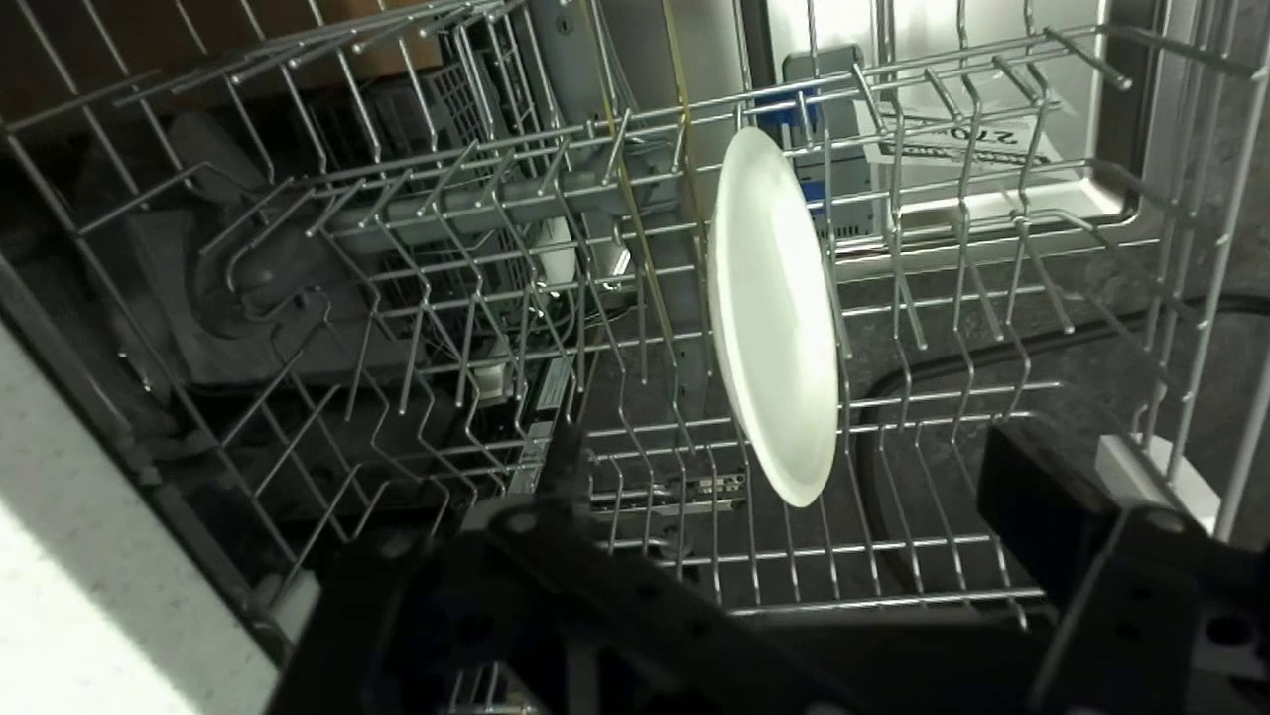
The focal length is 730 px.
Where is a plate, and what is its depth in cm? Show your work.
Position in the image: (773, 319)
Opposite edges: (750, 127), (794, 506)
Size in pixels = √((794 − 750)² + (506 − 127)²) = 382 px
Real size ≈ 18.0 cm
Depth = focal length × real size / size in pixels = 730 × 18.0 / 382 = 34.4 cm
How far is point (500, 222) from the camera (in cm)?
43.0
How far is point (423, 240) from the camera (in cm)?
44.3
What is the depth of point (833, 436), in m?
0.395
